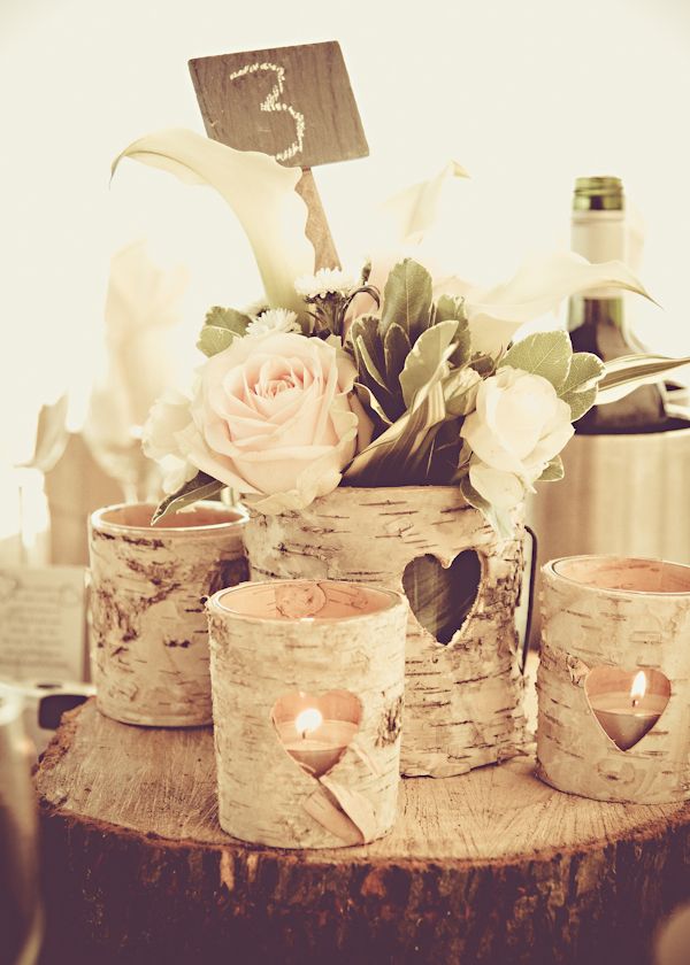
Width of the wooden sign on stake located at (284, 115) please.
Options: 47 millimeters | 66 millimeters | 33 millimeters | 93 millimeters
66 millimeters
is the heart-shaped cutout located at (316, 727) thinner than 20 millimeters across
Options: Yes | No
No
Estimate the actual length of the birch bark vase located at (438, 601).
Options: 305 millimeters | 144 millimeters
144 millimeters
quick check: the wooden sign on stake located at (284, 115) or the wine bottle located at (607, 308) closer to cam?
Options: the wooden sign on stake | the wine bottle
the wooden sign on stake
